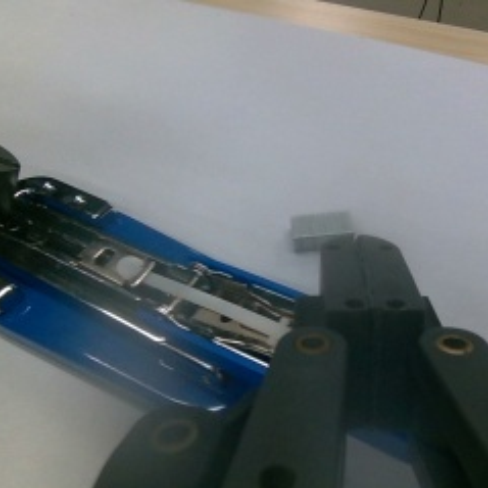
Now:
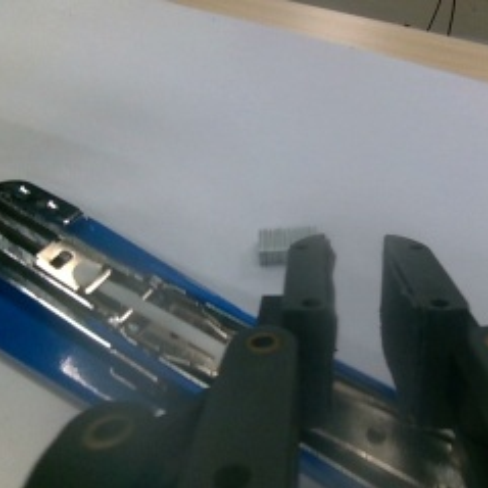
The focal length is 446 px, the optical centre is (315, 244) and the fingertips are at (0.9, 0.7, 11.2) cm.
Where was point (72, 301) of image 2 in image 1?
[118, 295]
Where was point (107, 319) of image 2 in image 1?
[155, 308]
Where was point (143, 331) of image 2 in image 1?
[193, 318]
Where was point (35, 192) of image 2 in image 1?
[61, 188]
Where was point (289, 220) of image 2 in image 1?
[316, 206]
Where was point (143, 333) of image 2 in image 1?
[193, 319]
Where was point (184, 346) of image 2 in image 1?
[236, 328]
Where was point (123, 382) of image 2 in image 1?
[174, 372]
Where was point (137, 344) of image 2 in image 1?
[189, 328]
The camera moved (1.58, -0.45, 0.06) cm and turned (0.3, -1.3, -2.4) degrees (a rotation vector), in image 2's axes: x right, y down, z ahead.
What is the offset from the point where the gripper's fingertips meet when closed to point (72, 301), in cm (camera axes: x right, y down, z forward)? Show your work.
Same point in image 1: (118, 295)
Lens distortion: small
Without the rotation = (118, 295) rotated by (-0.3, 1.3, 2.4) degrees = (128, 289)
Disparity in x = 128 - 72 = 56 px
Pixels from centre = 128 - 315 = -187 px
Depth = (focal length × move right - pixels from centre × move ahead) / disparity = (446 × 1.58 - (-187) × 0.06) / 56 = (704.68 - (-11.22)) / 56 = 715.9 / 56 = 12.8 cm
Right of the camera = (x - centre x) × depth / focal length = (72 - 315) × 12.8 / 446 = -7.0 cm
Down from the camera = (y - centre y) × depth / focal length = (301 - 244) × 12.8 / 446 = 1.6 cm
Offset = (right, down, depth) - fingertips = (-7.0, 1.6, 12.8) - (0.9, 0.7, 11.2) = (-7.9, 0.9, 1.6) cm
Between the fingers? no
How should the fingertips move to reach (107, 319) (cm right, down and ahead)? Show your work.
Same point in image 1: (155, 308)
Lens distortion: small
Without the rotation = (155, 308) rotated by (-0.3, 1.3, 2.4) degrees = (164, 303)
Disparity in x = 164 - 107 = 57 px
Pixels from centre = 164 - 315 = -151 px
Depth = (focal length × move right - pixels from centre × move ahead) / disparity = (446 × 1.58 - (-151) × 0.06) / 57 = (704.68 - (-9.06)) / 57 = 713.74 / 57 = 12.5 cm
Right of the camera = (x - centre x) × depth / focal length = (107 - 315) × 12.5 / 446 = -5.8 cm
Down from the camera = (y - centre y) × depth / focal length = (319 - 244) × 12.5 / 446 = 2.1 cm
Offset = (right, down, depth) - fingertips = (-5.8, 2.1, 12.5) - (0.9, 0.7, 11.2) = (-6.7, 1.4, 1.3) cm
Between the fingers? no
